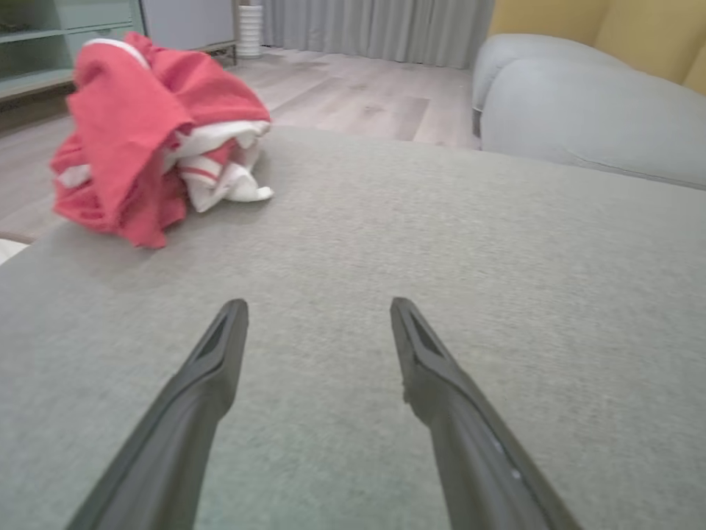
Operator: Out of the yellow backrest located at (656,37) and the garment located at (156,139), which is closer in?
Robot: The garment is closer.
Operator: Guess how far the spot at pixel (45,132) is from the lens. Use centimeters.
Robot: Close to 133.1 centimeters.
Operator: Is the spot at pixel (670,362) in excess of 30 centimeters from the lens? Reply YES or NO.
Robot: NO
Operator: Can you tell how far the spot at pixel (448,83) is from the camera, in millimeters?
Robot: Close to 2705 millimeters.
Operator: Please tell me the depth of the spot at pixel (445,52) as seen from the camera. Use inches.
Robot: 128.6 inches.
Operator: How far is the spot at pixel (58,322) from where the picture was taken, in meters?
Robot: About 0.170 meters from the camera.
